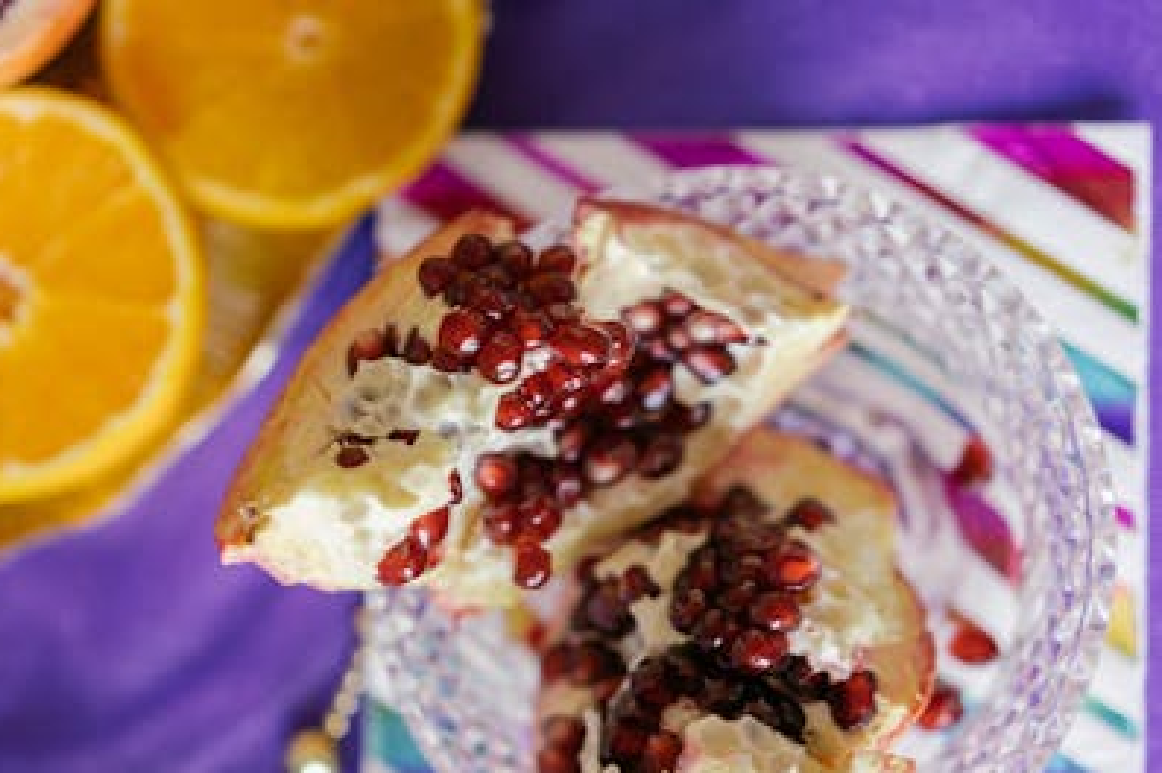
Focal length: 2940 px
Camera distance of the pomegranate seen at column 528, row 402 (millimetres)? 531
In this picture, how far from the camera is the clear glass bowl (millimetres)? 603
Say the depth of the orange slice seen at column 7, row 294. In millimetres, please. 619
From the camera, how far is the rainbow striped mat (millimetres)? 592
